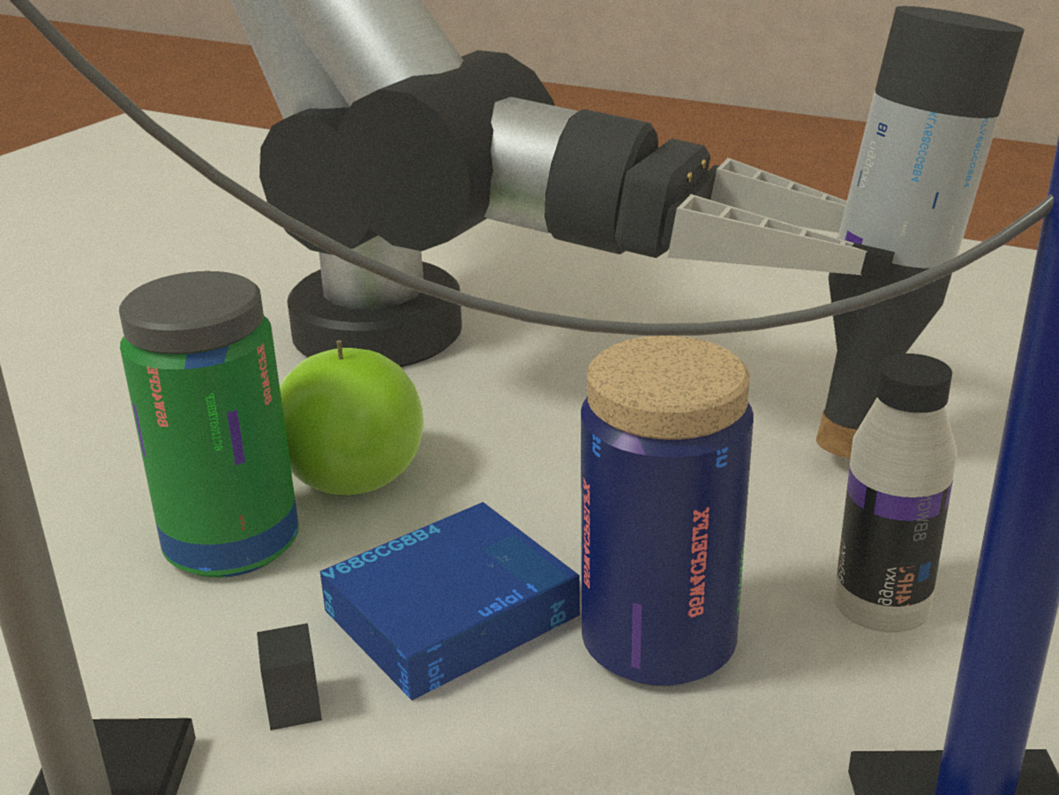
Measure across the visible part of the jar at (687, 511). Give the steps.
Physical span: about 6.8 cm
Endpoints: (581, 511), (746, 511)
Apparent span = 746 - 581 = 165 px
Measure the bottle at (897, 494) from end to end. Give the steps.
Physical span: about 13.0 cm
Endpoints: (878, 631), (918, 355)
Apparent span = sqrt((918 - 878)^2 + (631 - 355)^2) = 279 px
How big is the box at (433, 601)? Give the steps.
Physical span: about 9.7 cm
Endpoints: (355, 641), (542, 547)
Apparent span = sqrt((542 - 355)^2 + (641 - 547)^2) = 209 px
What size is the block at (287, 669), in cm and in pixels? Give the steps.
Physical span: about 4.1 cm
Endpoints: (281, 628), (296, 724)
Apparent span = sqrt((296 - 281)^2 + (724 - 628)^2) = 97 px
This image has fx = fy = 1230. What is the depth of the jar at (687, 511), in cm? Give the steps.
Distance from the camera = focal length * physical span / apparent span = 1230 * 6.8 / 165 = 50.7 cm
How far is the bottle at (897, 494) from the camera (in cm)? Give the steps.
Distance from the camera = focal length * physical span / apparent span = 1230 * 13.0 / 279 = 57.3 cm
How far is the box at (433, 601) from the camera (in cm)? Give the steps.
Distance from the camera = focal length * physical span / apparent span = 1230 * 9.7 / 209 = 57.1 cm
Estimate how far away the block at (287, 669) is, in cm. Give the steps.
Distance from the camera = focal length * physical span / apparent span = 1230 * 4.1 / 97 = 52.0 cm
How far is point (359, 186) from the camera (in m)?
0.68
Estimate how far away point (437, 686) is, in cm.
53.5
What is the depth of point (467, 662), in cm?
54.1
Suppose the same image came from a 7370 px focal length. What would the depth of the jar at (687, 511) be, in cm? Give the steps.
Distance from the camera = focal length * physical span / apparent span = 7370 * 6.8 / 165 = 303.7 cm
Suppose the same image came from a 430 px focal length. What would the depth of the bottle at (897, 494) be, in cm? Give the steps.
Distance from the camera = focal length * physical span / apparent span = 430 * 13.0 / 279 = 20.0 cm
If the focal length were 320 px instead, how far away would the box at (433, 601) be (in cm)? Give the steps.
Distance from the camera = focal length * physical span / apparent span = 320 * 9.7 / 209 = 14.9 cm
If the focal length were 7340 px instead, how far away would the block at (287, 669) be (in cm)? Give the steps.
Distance from the camera = focal length * physical span / apparent span = 7340 * 4.1 / 97 = 310.2 cm
